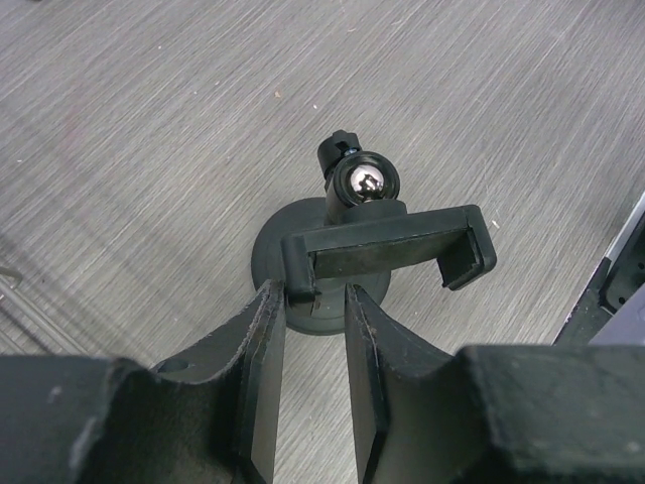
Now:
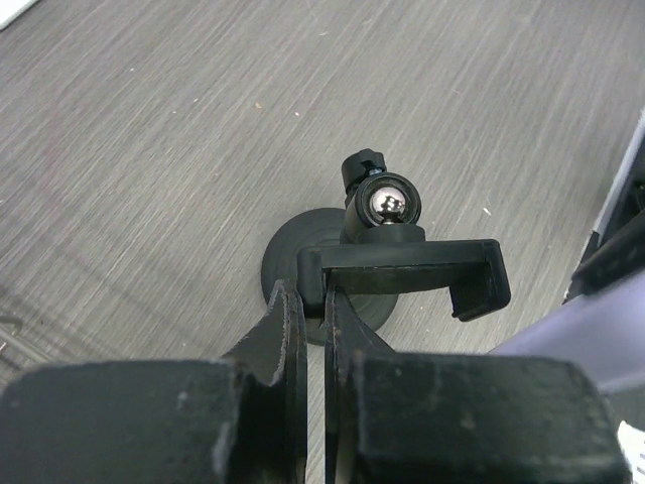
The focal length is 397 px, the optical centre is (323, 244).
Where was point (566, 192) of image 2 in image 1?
[581, 213]
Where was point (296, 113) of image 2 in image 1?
[314, 106]
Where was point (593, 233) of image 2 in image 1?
[604, 259]
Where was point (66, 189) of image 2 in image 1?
[82, 155]
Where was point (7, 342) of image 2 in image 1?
[5, 295]
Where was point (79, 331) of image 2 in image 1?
[77, 293]
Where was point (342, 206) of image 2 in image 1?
hidden
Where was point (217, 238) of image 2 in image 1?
[221, 219]
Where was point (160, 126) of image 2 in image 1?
[180, 105]
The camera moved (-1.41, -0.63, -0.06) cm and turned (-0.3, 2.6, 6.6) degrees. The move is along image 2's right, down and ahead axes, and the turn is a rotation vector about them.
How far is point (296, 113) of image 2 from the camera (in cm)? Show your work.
In image 1: (314, 106)
Lens distortion: small
Corrected for the turn = (314, 106) rotated by (0.3, -2.6, -6.6) degrees = (280, 106)
Disparity in x = 280 − 296 = -16 px
Pixels from centre = 280 − 323 = -43 px
Depth = (focal length × move right − pixels from centre × move ahead) / disparity = (397 × (-1.41) − (-43) × (-0.06)) / (-16) = (-559.77 − 2.58) / (-16) = -562.35 / (-16) = 35.1 cm
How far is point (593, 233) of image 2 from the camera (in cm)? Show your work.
In image 1: (604, 259)
Lens distortion: small
Corrected for the turn = (604, 259) rotated by (0.3, -2.6, -6.6) degrees = (578, 226)
Disparity in x = 578 − 593 = -15 px
Pixels from centre = 578 − 323 = 255 px
Depth = (focal length × move right − pixels from centre × move ahead) / disparity = (397 × (-1.41) − 255 × (-0.06)) / (-15) = (-559.77 − (-15.3)) / (-15) = -544.47 / (-15) = 36.3 cm
